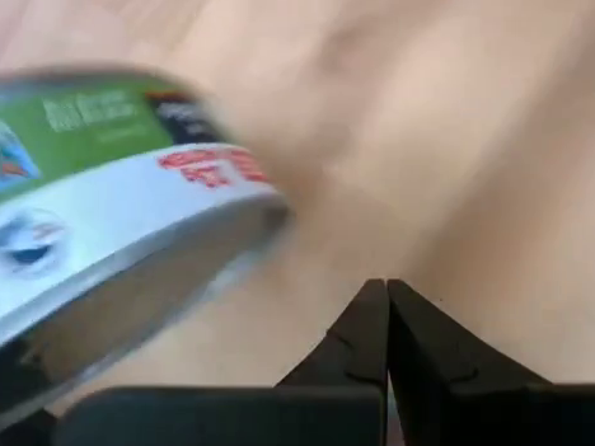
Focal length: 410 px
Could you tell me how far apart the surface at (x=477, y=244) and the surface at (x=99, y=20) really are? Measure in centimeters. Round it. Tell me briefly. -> The 3D distance between the surface at (x=477, y=244) and the surface at (x=99, y=20) comes to 13 cm.
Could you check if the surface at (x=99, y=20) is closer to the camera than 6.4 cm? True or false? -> false
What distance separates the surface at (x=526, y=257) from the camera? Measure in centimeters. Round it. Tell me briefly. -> Measured from the camera, the surface at (x=526, y=257) is 12 cm away.
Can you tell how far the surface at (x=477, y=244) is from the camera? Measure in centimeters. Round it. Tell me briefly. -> The surface at (x=477, y=244) appears at a camera distance of 12 cm.
